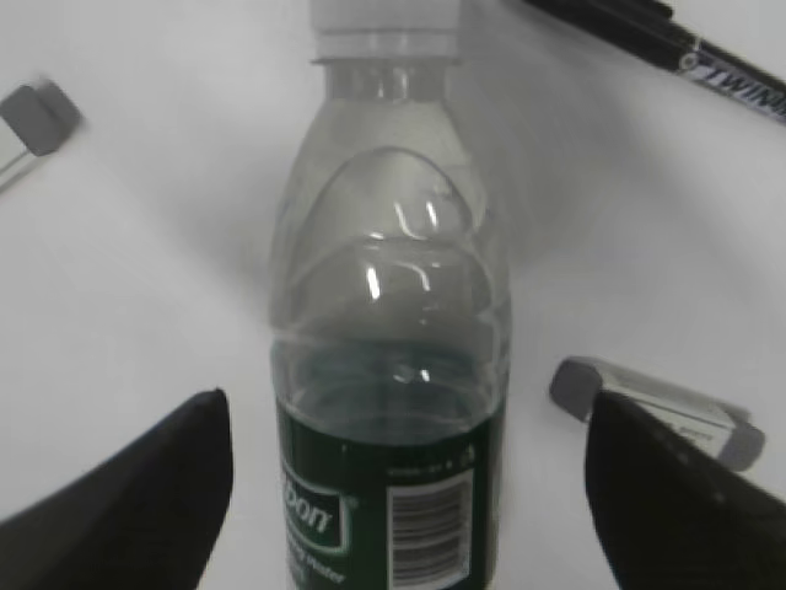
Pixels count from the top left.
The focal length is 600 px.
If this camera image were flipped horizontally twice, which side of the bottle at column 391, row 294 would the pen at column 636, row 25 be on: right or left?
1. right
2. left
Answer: 1
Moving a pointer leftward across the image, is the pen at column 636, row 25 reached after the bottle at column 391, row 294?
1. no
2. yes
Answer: 1
